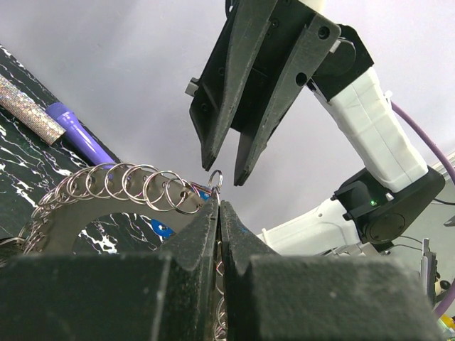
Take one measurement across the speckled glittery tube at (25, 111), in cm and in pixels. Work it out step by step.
True span ≈ 3.9 cm
Opposite edges: (19, 120), (33, 102)
Span in the image = sqrt((33 - 19)^2 + (120 - 102)^2) = 23 px
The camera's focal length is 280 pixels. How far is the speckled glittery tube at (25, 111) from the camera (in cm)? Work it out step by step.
Distance from the camera = focal length * true span / span in the image = 280 * 3.9 / 23 = 47.5 cm
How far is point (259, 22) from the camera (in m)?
0.172
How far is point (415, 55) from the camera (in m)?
0.578
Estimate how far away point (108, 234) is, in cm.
48.6
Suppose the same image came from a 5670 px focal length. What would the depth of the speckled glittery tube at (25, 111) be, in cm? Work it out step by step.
Distance from the camera = focal length * true span / span in the image = 5670 * 3.9 / 23 = 961.4 cm
